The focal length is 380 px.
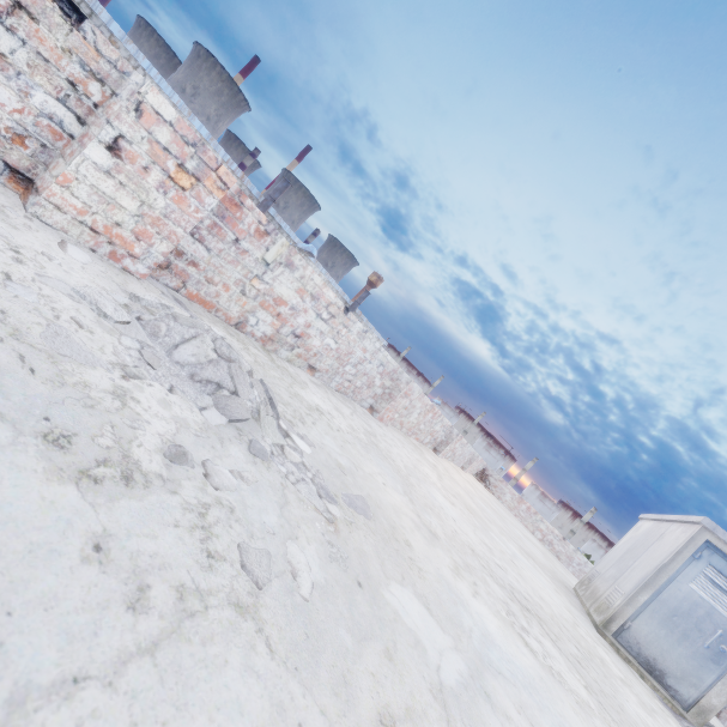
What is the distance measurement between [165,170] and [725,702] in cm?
842

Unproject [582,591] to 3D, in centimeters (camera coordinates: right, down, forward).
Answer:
(451, 469, 803)

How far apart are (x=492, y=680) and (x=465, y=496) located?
546cm

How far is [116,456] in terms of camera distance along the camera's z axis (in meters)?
0.92

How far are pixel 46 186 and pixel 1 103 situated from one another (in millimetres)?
326

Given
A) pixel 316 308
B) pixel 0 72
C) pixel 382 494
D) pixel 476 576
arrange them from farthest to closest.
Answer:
pixel 316 308 > pixel 476 576 > pixel 382 494 > pixel 0 72

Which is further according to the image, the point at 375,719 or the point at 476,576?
the point at 476,576

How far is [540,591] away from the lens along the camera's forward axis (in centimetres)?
467

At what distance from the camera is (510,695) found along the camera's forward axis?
1.60 m

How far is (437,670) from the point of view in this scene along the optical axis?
4.29ft

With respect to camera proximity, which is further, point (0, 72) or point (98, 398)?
point (0, 72)

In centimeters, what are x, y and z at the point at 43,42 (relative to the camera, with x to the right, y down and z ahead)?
(-131, -131, 153)

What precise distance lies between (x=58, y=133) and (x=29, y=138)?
0.11 meters

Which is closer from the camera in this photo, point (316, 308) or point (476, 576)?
point (476, 576)

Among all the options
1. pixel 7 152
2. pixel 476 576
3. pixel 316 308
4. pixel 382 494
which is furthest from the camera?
pixel 316 308

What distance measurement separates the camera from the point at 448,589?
205cm

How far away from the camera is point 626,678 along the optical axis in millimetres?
4418

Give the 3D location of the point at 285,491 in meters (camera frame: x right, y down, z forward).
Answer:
(-0.30, 0.49, 1.48)

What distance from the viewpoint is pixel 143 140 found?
178cm

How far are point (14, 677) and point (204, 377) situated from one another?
121 cm

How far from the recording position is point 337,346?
4.20 meters

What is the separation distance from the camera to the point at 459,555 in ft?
9.46

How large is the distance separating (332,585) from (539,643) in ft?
7.40
